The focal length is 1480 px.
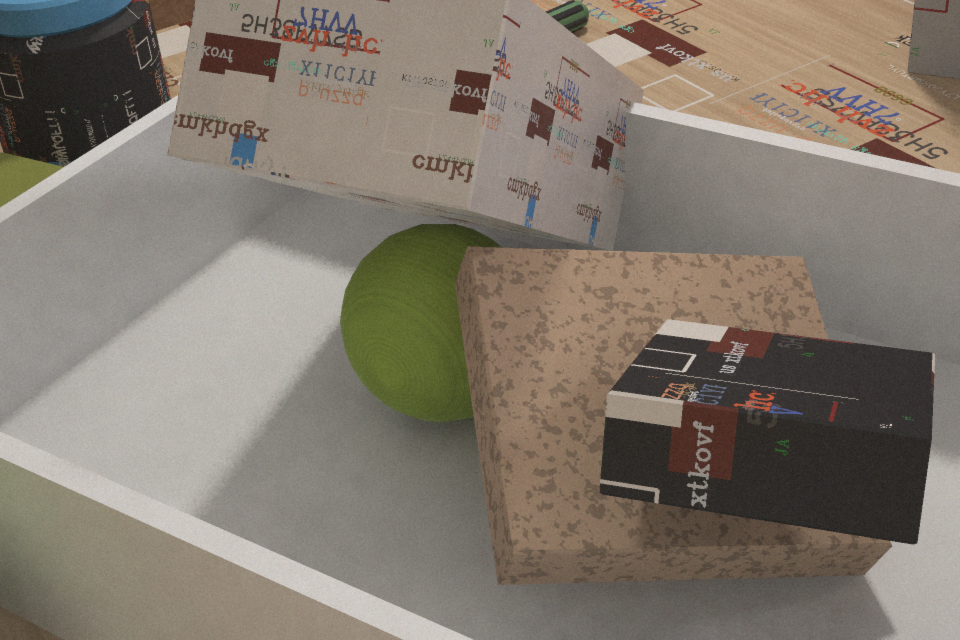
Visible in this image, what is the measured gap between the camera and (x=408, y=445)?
51.7 centimetres

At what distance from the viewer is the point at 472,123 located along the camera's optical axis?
410 mm

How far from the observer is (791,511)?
0.357 meters

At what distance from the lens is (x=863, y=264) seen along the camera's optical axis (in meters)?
0.529

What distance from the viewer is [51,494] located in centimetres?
41.0

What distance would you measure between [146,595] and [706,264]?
20.4cm

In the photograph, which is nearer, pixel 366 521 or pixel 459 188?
pixel 459 188

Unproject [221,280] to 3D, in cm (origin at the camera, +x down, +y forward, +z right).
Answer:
(-1.6, 61.0, -10.7)

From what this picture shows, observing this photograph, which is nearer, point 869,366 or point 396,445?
point 869,366

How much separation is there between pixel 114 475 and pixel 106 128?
0.622 feet

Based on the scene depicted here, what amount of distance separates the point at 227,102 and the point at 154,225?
0.542ft

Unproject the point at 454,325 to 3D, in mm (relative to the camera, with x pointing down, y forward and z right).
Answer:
(2, 481, -8)

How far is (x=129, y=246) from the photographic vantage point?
0.579 m

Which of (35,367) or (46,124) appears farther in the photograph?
(46,124)

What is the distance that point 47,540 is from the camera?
0.427 m

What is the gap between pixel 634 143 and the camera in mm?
556

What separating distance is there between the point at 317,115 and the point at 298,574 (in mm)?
134

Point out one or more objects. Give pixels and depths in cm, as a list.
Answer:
- box [774,429]: 35.4 cm
